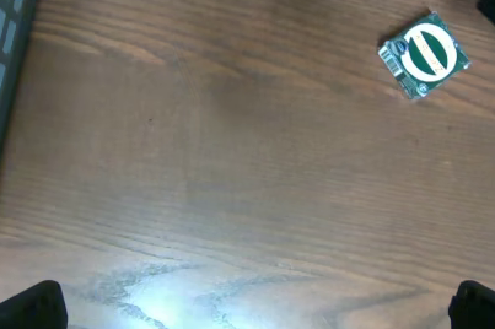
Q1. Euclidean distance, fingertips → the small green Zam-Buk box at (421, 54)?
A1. ~365 millimetres.

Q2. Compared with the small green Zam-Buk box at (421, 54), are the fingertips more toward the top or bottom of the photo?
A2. Bottom.

